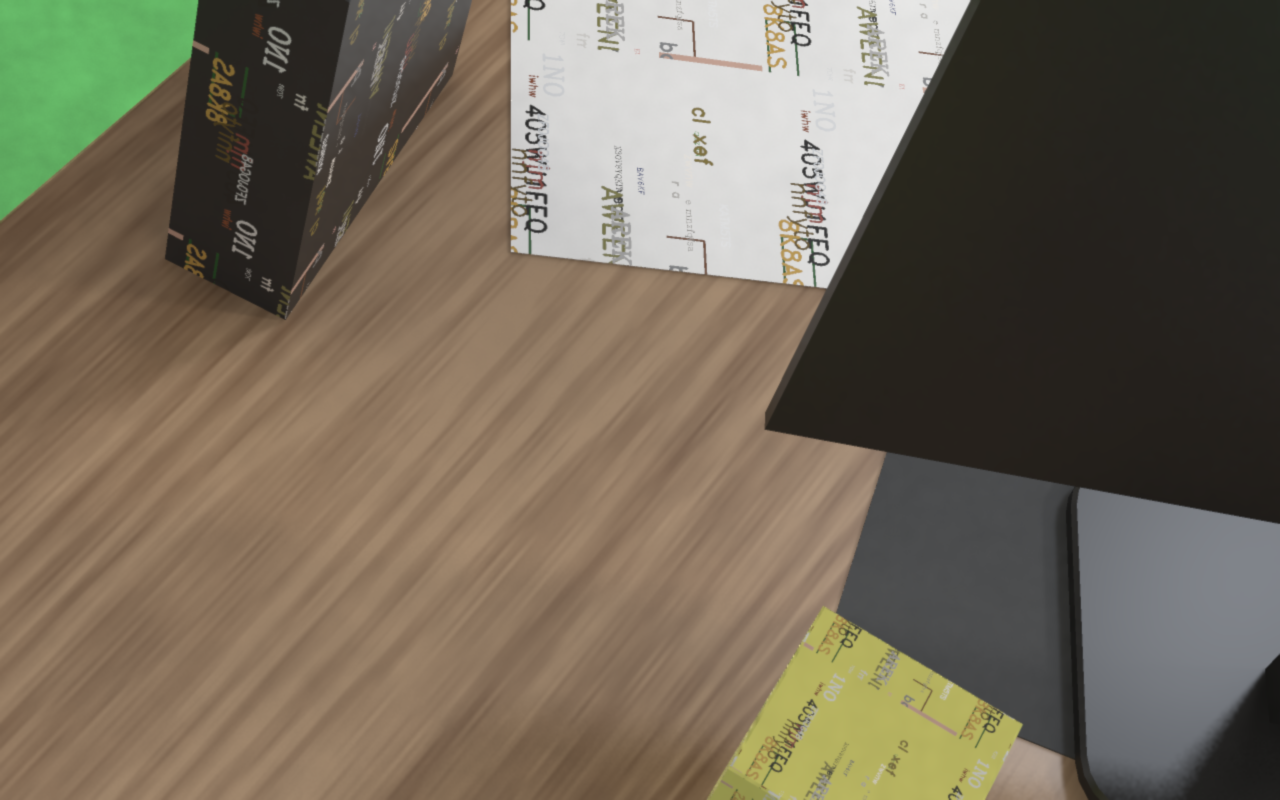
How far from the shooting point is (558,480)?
3.446ft

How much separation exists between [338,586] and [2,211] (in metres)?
1.17

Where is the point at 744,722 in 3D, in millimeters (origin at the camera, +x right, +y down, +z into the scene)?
(41, 127, 1009)

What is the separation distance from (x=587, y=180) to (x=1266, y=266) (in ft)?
1.23

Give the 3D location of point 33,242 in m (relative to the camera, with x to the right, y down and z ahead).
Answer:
(-0.250, -0.065, 1.055)

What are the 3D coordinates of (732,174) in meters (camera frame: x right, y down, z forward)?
(0.042, -0.102, 1.160)

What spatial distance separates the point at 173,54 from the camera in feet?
7.21

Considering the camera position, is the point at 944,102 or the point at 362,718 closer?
the point at 944,102

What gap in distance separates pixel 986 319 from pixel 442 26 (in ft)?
1.02

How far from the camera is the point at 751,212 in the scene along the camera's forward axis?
1.15 metres

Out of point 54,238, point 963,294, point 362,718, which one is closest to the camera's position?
point 963,294

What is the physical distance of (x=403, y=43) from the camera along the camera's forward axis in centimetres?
102.0

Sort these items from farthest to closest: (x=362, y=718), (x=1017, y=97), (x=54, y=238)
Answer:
(x=54, y=238)
(x=362, y=718)
(x=1017, y=97)

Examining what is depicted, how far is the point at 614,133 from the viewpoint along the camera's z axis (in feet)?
3.79

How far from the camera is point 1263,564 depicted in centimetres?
109.6

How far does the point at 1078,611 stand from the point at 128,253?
1.384 ft

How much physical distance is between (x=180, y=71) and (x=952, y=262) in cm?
41.7

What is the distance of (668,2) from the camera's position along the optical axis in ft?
3.96

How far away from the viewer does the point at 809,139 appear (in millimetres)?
1182

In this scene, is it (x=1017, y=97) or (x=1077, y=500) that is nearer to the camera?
(x=1017, y=97)

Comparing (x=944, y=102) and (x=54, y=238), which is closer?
(x=944, y=102)

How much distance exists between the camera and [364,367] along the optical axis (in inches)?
41.68

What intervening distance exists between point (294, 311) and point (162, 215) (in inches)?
2.80
